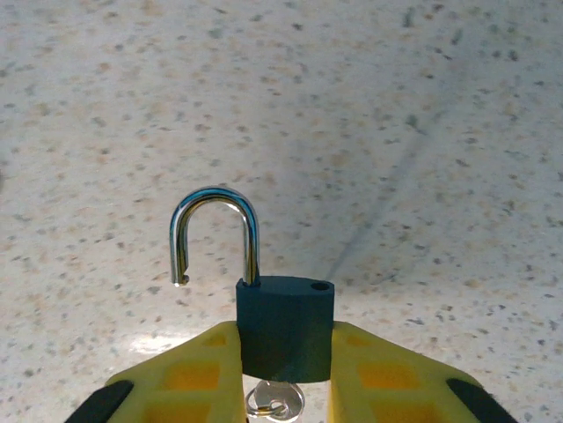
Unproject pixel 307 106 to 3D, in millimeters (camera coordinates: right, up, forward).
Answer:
(8, 36, 115)

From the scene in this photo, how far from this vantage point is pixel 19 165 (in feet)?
0.431

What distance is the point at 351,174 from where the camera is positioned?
0.116m

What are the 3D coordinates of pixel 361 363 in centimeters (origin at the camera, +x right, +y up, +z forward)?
(1.6, -3.1, 7.1)

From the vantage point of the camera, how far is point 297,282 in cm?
9.5

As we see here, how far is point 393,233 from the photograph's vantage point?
11.7cm

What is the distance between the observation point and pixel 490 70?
0.107 meters

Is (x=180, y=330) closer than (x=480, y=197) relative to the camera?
No

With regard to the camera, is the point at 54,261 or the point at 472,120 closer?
the point at 472,120

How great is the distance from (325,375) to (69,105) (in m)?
0.127

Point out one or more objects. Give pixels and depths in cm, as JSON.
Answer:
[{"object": "dark blue padlock", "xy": [286, 318], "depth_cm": 8.4}]

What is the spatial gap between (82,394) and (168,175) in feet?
0.329

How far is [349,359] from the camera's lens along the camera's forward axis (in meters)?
0.071

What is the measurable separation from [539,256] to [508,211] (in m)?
0.018

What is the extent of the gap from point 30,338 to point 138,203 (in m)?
0.078

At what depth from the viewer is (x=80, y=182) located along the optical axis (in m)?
0.129

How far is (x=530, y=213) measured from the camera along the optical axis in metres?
0.111
